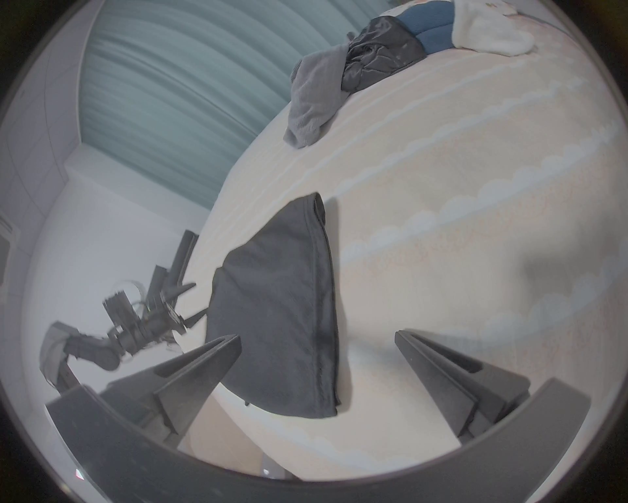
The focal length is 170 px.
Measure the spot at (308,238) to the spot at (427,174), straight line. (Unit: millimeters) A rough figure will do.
I'd say 119 mm.

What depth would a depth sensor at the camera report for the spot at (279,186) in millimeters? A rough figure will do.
Looks like 303 mm.

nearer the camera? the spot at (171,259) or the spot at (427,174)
Closer: the spot at (427,174)

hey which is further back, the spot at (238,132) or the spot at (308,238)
It would be the spot at (238,132).

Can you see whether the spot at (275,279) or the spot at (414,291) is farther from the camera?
The spot at (275,279) is the farther one.

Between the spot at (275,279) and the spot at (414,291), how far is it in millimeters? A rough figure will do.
About 140 mm apart.

